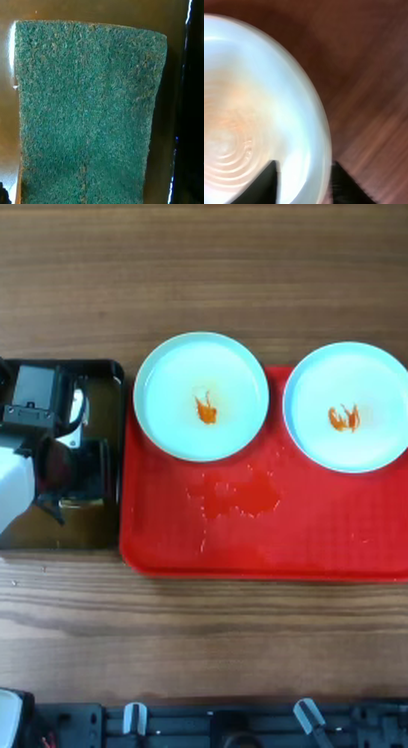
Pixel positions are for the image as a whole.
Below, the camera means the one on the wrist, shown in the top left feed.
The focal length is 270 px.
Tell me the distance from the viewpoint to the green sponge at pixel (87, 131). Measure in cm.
~9.7 cm
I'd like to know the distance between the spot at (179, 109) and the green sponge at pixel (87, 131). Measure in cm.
~5.2 cm
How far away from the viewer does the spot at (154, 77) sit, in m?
~0.096 m
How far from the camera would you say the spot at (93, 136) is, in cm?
~9.8 cm
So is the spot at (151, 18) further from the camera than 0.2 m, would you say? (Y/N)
N
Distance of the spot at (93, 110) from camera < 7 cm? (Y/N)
N
